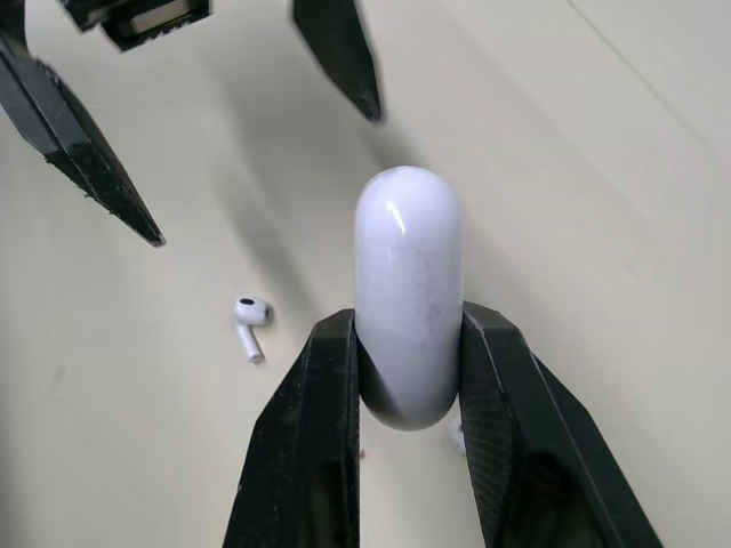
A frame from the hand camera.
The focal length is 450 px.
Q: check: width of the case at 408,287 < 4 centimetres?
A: yes
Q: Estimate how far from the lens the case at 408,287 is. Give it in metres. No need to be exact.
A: roughly 0.08 metres
